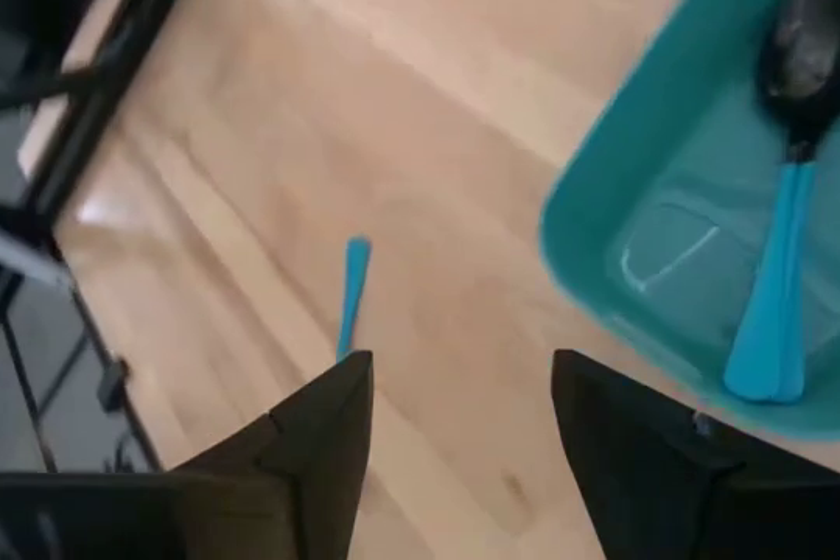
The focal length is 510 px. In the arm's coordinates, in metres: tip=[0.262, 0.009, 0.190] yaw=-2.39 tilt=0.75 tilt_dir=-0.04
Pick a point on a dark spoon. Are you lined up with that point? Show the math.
Dark spoon: pixel (826, 49)
Spot straight below the gripper: (634, 363)
Gap right in the image ≈ 0.094 m
Gap up in the image ≈ 0.140 m
Image right, in the arm's axes = (cos(yaw), sin(yaw)) = (cos(-2.39), sin(-2.39)) = (-0.731, -0.683)
Image up, in the arm's axes = (-sin(yaw), cos(yaw)) = (0.683, -0.731)
Move = gap right × image right + gap up × image up = 0.094 × (-0.731, -0.683) + 0.140 × (0.683, -0.731) = (0.027, -0.167) m
Goal = tip + move = (0.262, 0.009) + (0.027, -0.167) = (0.289, -0.158) m
Length of the move = √(0.027² + (-0.167)²) = 0.169 m
Lined up (within 0.02 m)? 0.169 ≥ 0.02, so no
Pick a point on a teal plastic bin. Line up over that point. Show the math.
Teal plastic bin: pixel (661, 201)
Spot straight below the gripper: (634, 363)
Gap right in the image ≈ 0.020 m
Gap up in the image ≈ 0.087 m
Image right, in the arm's axes = (cos(yaw), sin(yaw)) = (cos(-2.39), sin(-2.39)) = (-0.731, -0.683)
Image up, in the arm's axes = (-sin(yaw), cos(yaw)) = (0.683, -0.731)
Move = gap right × image right + gap up × image up = 0.020 × (-0.731, -0.683) + 0.087 × (0.683, -0.731) = (0.045, -0.077) m
Goal = tip + move = (0.262, 0.009) + (0.045, -0.077) = (0.307, -0.068) m
Length of the move = √(0.045² + (-0.077)²) = 0.089 m
Already lined up (within 0.02 m)? 0.089 ≥ 0.02, so no
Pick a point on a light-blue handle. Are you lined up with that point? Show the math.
Light-blue handle: pixel (764, 367)
Spot straight below the gripper: (634, 363)
Gap right in the image ≈ 0.059 m
Gap up in the image ≈ -0.002 m
Image right, in the arm's axes = (cos(yaw), sin(yaw)) = (cos(-2.39), sin(-2.39)) = (-0.731, -0.683)
Image up, in the arm's axes = (-sin(yaw), cos(yaw)) = (0.683, -0.731)
Move = gap right × image right + gap up × image up = 0.059 × (-0.731, -0.683) + (-0.002) × (0.683, -0.731) = (-0.044, -0.039) m
Goal = tip + move = (0.262, 0.009) + (-0.044, -0.039) = (0.218, -0.030) m
Length of the move = √((-0.044)² + (-0.039)²) = 0.059 m
Lined up (within 0.02 m)? 0.059 ≥ 0.02, so no
